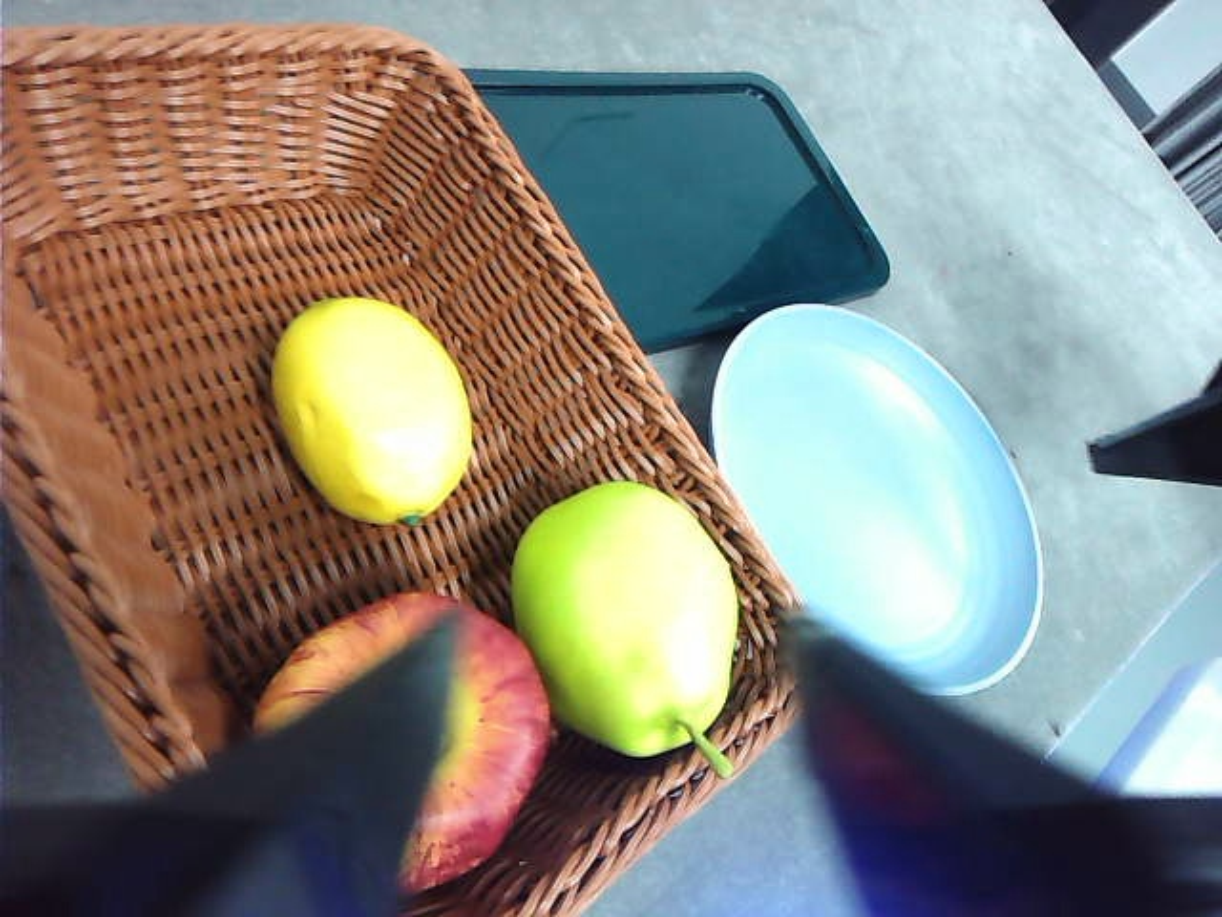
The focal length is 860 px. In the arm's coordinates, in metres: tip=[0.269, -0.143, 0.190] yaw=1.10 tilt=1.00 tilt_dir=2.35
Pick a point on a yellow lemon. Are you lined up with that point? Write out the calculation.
Yellow lemon: at (375, 407)
Going straight down, the gripper lands at: (366, 849)
Gap right in the image ≈ -0.029 m
Gap up in the image ≈ 0.109 m
Image right, in the arm's axes = (cos(yaw), sin(yaw)) = (cos(1.10), sin(1.10)) = (0.454, 0.891)
Image up, in the arm's axes = (-sin(yaw), cos(yaw)) = (-0.891, 0.454)
Move = gap right · image right + gap up · image up = -0.029 · (0.454, 0.891) + 0.109 · (-0.891, 0.454) = (-0.110, 0.024) m
Goal = tip + move = (0.269, -0.143) + (-0.110, 0.024) = (0.159, -0.119) m
Distance to move = √((-0.110)² + 0.024²) = 0.113 m
Lined up (within 0.02 m)? 0.113 ≥ 0.02, so no
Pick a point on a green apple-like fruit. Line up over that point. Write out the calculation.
Green apple-like fruit: at (623, 612)
Going straight down, the gripper lands at: (366, 849)
Gap right in the image ≈ 0.048 m
Gap up in the image ≈ 0.055 m
Image right, in the arm's axes = (cos(yaw), sin(yaw)) = (cos(1.10), sin(1.10)) = (0.454, 0.891)
Image up, in the arm's axes = (-sin(yaw), cos(yaw)) = (-0.891, 0.454)
Move = gap right · image right + gap up · image up = 0.048 · (0.454, 0.891) + 0.055 · (-0.891, 0.454) = (-0.027, 0.068) m
Goal = tip + move = (0.269, -0.143) + (-0.027, 0.068) = (0.242, -0.075) m
Distance to move = √((-0.027)² + 0.068²) = 0.073 m
Lined up already (within 0.02 m)? 0.073 ≥ 0.02, so no
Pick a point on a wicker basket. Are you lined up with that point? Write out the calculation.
Wicker basket: at (189, 136)
Going straight down, the gripper lands at: (366, 849)
Gap right in the image ≈ -0.103 m
Gap up in the image ≈ 0.216 m
Image right, in the arm's axes = (cos(yaw), sin(yaw)) = (cos(1.10), sin(1.10)) = (0.454, 0.891)
Image up, in the arm's axes = (-sin(yaw), cos(yaw)) = (-0.891, 0.454)
Move = gap right · image right + gap up · image up = -0.103 · (0.454, 0.891) + 0.216 · (-0.891, 0.454) = (-0.239, 0.006) m
Goal = tip + move = (0.269, -0.143) + (-0.239, 0.006) = (0.030, -0.137) m
Distance to move = √((-0.239)² + 0.006²) = 0.239 m
Lined up (within 0.02 m)? 0.239 ≥ 0.02, so no
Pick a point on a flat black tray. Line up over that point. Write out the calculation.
Flat black tray: at (669, 190)
Going straight down, the gripper lands at: (366, 849)
Gap right in the image ≈ 0.105 m
Gap up in the image ≈ 0.327 m
Image right, in the arm's axes = (cos(yaw), sin(yaw)) = (cos(1.10), sin(1.10)) = (0.454, 0.891)
Image up, in the arm's axes = (-sin(yaw), cos(yaw)) = (-0.891, 0.454)
Move = gap right · image right + gap up · image up = 0.105 · (0.454, 0.891) + 0.327 · (-0.891, 0.454) = (-0.244, 0.242) m
Goal = tip + move = (0.269, -0.143) + (-0.244, 0.242) = (0.025, 0.099) m
Distance to move = √((-0.244)² + 0.242²) = 0.344 m
Lined up already (within 0.02 m)? 0.344 ≥ 0.02, so no
